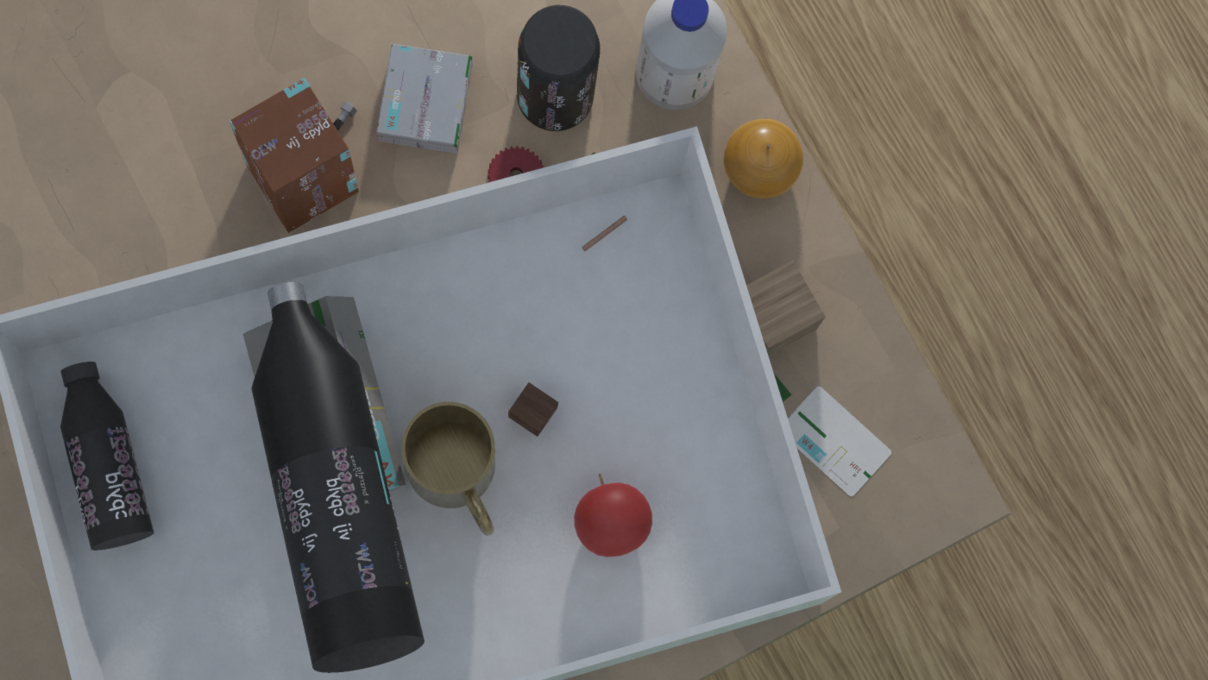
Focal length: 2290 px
Query: Does the mug @ (450, 458) lie farther from the camera than the point at (1038, 352)?
Result: no
Query: distance from camera to the card @ (836, 441), in feet?
Result: 6.5 feet
Query: Give me the depth of the bottle @ (680, 52). I need it in feet.
Result: 6.2 feet
Query: Which of these two is further from the camera: the point at (991, 248), the point at (53, 428)?
Result: the point at (991, 248)
Query: Give the 3D distance separating the bottle @ (680, 52) and the box @ (295, 154). I need it in feet.
Result: 1.1 feet
Query: Please estimate how far the card @ (836, 441) lies from the point at (745, 586). I need it in feet.
Result: 0.5 feet
Query: What's nearer the camera in this picture, the point at (950, 238) or the point at (745, 586)?
Result: the point at (745, 586)
